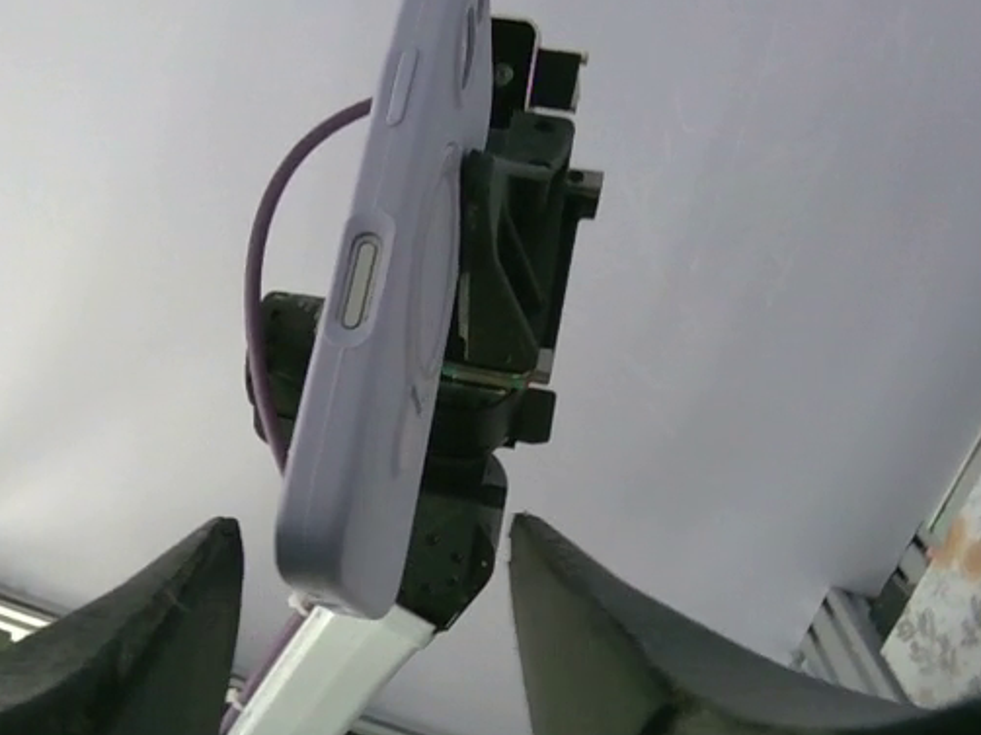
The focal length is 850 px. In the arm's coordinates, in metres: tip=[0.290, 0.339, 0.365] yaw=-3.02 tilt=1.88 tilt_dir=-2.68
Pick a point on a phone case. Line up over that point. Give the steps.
Phone case: at (385, 324)
Spot straight below the gripper: (374, 534)
Gap right in the picture ≈ 0.035 m
Gap up in the picture ≈ -0.012 m (as if seen from straight overhead; perspective puts the point's pixel above the landing spot)
Picture right, in the arm's axes = (cos(yaw), sin(yaw)) = (cos(-3.02), sin(-3.02)) = (-0.993, -0.121)
Picture up, in the arm's axes = (-sin(yaw), cos(yaw)) = (0.121, -0.993)
Move = gap right * picture right + gap up * picture up = 0.035 * (-0.993, -0.121) + (-0.012) * (0.121, -0.993) = (-0.036, 0.008) m
New position = tip + move = (0.290, 0.339) + (-0.036, 0.008) = (0.254, 0.347) m
Distance to move = sqrt((-0.036)^2 + 0.008^2) = 0.037 m
Lined up before moving (within 0.02 m)? 0.037 >= 0.02, so no
